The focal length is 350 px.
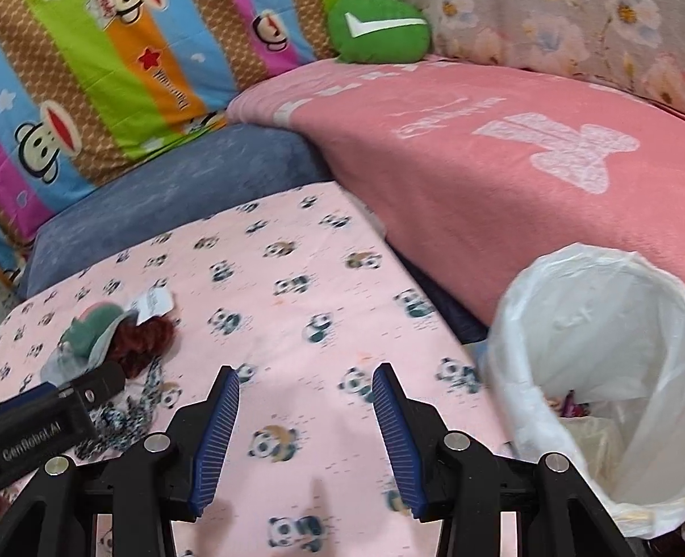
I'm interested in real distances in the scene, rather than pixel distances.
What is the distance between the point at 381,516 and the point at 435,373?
0.110m

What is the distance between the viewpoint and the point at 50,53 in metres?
0.506

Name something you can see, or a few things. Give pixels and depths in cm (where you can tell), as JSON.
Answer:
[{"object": "white bag", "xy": [615, 384]}, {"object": "pink blanket", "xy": [530, 174], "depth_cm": 35.6}]

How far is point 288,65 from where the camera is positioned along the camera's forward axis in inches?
39.60

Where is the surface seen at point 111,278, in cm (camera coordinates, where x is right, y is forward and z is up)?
(-33.0, 42.7, 0.3)

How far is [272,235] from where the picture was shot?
1.392 ft

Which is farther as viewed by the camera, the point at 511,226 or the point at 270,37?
the point at 270,37

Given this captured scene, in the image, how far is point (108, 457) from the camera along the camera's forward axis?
0.716ft

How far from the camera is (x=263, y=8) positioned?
835 millimetres

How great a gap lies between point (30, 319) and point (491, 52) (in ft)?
4.426

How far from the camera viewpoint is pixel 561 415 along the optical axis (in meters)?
0.378

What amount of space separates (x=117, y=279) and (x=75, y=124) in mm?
618

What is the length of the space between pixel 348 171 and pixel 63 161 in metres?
0.761

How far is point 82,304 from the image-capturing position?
1.292 feet

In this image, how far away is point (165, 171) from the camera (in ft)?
2.604

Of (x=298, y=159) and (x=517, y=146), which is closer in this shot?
(x=517, y=146)

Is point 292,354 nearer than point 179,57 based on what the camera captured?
Yes

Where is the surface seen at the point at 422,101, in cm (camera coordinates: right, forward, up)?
(16.2, 61.5, 34.3)
